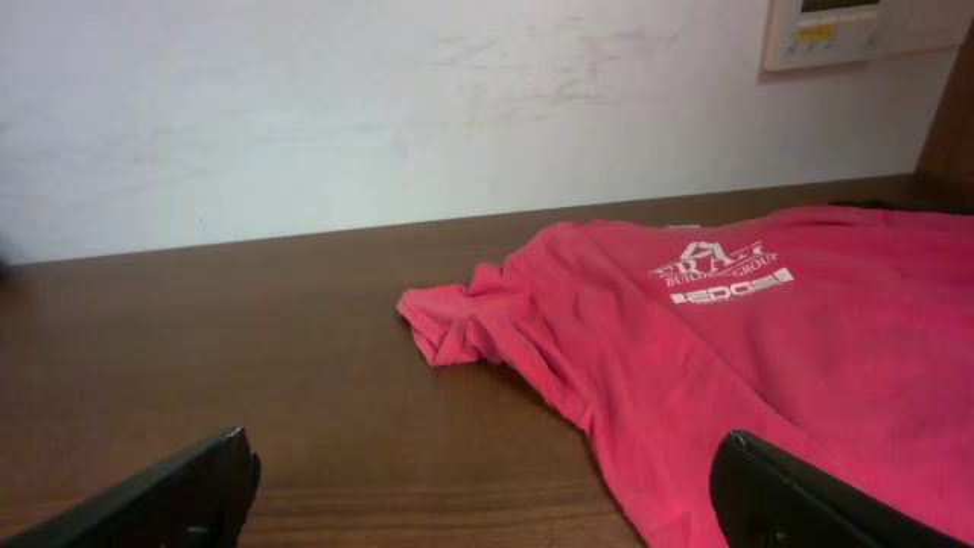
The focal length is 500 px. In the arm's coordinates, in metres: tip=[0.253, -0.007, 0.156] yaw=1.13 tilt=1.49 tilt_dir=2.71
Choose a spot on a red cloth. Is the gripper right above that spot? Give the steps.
Red cloth: pixel (776, 326)
Spot straight below the gripper: below the picture
Error right in the picture ~ 0.201 m
Error up in the picture ~ 0.233 m
Picture right, in the arm's axes = (cos(yaw), sin(yaw)) = (cos(1.13), sin(1.13)) = (0.427, 0.904)
Picture up, in the arm's axes = (-sin(yaw), cos(yaw)) = (-0.904, 0.427)
Move = error right * picture right + error up * picture up = 0.201 * (0.427, 0.904) + 0.233 * (-0.904, 0.427) = (-0.125, 0.281) m
Target = tip + move = (0.253, -0.007) + (-0.125, 0.281) = (0.128, 0.274) m
Length of the move = sqrt((-0.125)**2 + 0.281**2) = 0.308 m
Lined up (within 0.02 m)? 0.308 >= 0.02, so no
